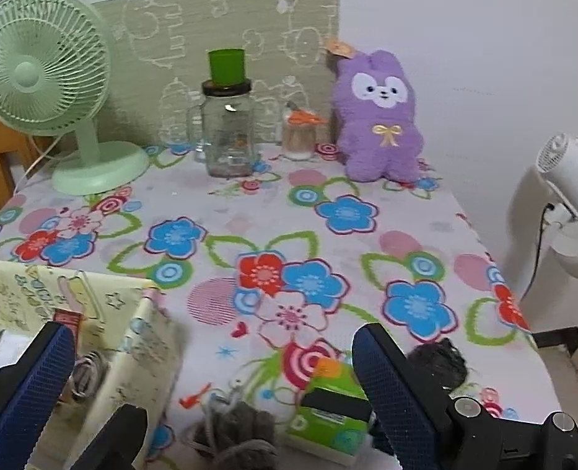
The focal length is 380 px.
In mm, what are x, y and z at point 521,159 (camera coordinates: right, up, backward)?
(527, 157, -726)

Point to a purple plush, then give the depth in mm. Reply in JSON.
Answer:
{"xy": [380, 120], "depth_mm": 546}

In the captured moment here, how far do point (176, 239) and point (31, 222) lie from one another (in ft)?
0.78

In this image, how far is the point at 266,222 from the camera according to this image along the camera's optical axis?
0.48 meters

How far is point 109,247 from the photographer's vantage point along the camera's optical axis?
1.396ft

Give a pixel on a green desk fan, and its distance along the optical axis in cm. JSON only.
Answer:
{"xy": [49, 83], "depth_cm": 38.4}

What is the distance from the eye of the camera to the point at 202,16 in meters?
0.56

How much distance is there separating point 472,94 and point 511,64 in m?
0.11

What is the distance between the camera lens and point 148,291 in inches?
9.32

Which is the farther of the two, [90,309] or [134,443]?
[90,309]

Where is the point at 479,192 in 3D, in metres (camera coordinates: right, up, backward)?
(0.428, 0.088, -0.772)

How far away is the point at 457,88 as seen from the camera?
641 mm

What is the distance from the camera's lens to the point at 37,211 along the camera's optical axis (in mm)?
485

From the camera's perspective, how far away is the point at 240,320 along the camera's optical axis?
34.9 cm

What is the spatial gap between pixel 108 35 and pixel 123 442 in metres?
0.47

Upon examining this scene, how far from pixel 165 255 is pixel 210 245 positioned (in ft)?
0.18

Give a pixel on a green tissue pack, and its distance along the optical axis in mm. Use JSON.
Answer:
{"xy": [331, 413], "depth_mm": 248}

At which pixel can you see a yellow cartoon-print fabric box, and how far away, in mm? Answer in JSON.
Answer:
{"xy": [148, 345], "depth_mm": 222}

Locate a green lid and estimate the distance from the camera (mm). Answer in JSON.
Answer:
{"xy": [227, 68], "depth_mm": 489}

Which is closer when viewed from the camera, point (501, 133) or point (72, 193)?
point (72, 193)

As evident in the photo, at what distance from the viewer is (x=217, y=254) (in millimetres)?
423

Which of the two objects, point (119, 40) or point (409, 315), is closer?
point (409, 315)
